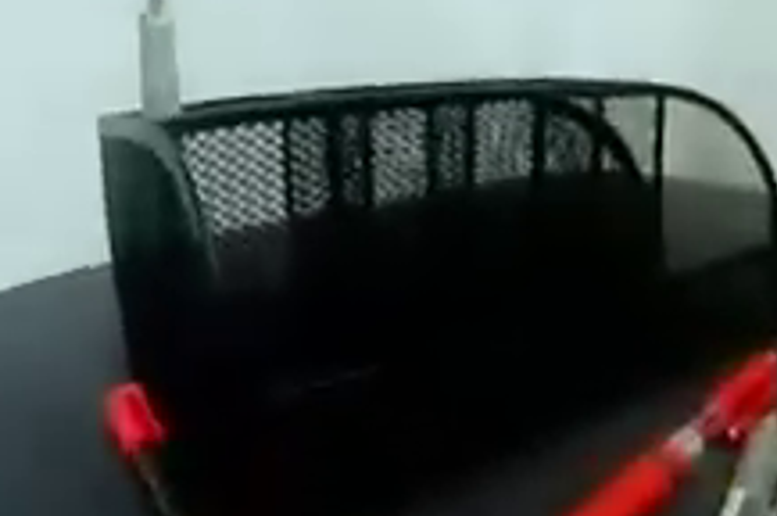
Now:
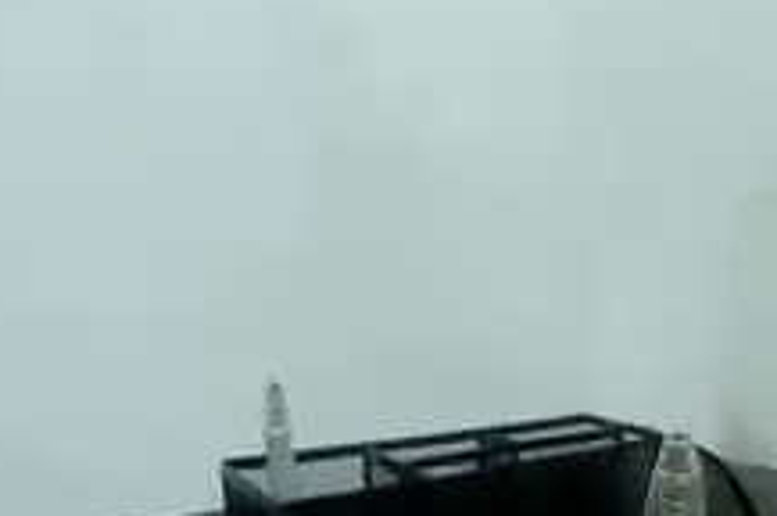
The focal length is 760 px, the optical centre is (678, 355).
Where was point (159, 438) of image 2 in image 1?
[69, 178]
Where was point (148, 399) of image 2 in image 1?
[57, 135]
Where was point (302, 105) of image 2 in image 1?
out of view
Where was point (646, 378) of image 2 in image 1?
hidden
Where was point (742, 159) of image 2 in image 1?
out of view
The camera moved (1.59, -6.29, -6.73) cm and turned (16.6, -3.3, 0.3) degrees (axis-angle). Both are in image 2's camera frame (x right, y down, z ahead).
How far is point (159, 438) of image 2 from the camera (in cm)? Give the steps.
In image 1: (69, 178)
Lens distortion: too large to triangulate
Depth by eye ~ 47.4 cm
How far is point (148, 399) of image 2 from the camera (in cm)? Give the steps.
In image 1: (57, 135)
Lens distortion: too large to triangulate
Depth by eye ~ 46.6 cm
